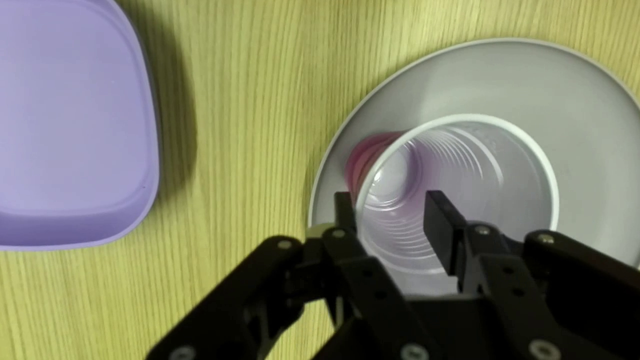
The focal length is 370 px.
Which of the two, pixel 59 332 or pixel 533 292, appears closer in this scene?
pixel 533 292

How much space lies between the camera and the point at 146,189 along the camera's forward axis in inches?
10.53

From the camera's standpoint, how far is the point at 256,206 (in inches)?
11.19

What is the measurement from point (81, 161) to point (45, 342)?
0.168 metres

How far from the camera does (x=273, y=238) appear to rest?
122 millimetres

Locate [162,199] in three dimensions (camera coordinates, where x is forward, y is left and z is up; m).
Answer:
(0.281, 0.123, -0.015)

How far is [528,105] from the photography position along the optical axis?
265 millimetres

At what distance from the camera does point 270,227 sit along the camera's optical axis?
28.9cm

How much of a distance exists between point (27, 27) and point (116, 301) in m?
0.212

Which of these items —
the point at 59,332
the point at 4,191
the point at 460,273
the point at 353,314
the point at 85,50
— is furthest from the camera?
the point at 59,332

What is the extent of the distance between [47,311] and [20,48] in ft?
0.680

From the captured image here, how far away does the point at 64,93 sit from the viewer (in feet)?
0.846

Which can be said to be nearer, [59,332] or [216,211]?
[216,211]

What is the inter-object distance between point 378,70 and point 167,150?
16.5cm

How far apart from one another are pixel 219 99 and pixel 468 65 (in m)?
0.178

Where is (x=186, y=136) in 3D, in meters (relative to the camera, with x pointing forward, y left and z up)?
(0.269, 0.100, 0.032)

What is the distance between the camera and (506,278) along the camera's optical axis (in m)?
0.096

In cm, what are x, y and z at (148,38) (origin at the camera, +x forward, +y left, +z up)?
(25.1, 11.9, 9.7)

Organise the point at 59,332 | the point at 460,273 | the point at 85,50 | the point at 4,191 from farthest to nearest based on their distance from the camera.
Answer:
the point at 59,332 → the point at 4,191 → the point at 85,50 → the point at 460,273

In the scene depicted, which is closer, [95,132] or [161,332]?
[95,132]

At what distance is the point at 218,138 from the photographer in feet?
0.885

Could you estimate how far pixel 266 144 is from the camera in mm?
272

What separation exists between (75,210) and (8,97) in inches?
3.56
